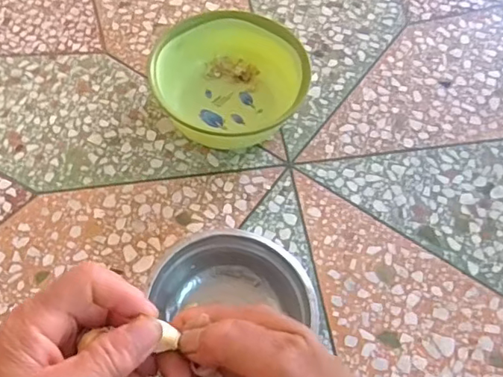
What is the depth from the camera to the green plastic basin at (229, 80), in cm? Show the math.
Opposite edges: (147, 77), (311, 77)
Real size across the line of sight ≈ 28.6 cm
Size in the image = 311 − 147 = 164 px
Focal length ≈ 540 px
Depth = focal length × real size ÷ size in the image = 540 × 28.6 ÷ 164 = 94.2 cm
